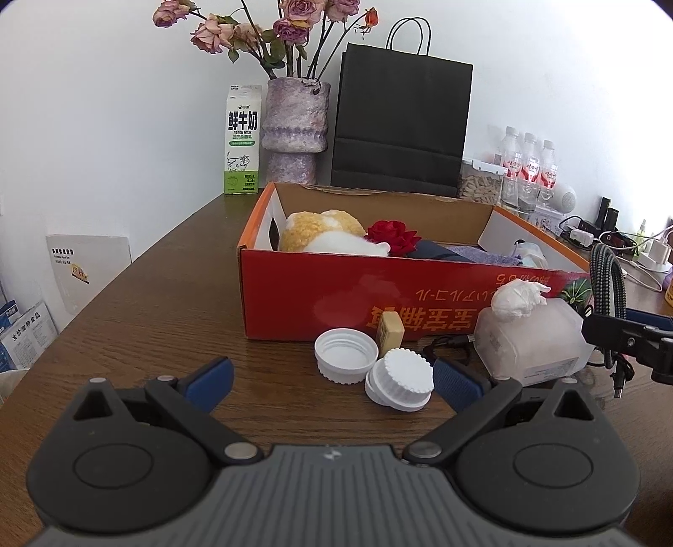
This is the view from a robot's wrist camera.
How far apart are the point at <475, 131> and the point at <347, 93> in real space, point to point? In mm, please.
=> 327 millimeters
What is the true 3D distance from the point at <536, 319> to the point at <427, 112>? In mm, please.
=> 485 millimeters
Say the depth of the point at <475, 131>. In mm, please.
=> 628 millimeters
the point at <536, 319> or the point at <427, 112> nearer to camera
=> The point at <536, 319>
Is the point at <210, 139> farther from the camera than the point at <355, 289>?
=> Yes
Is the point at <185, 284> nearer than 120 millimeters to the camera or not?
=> No
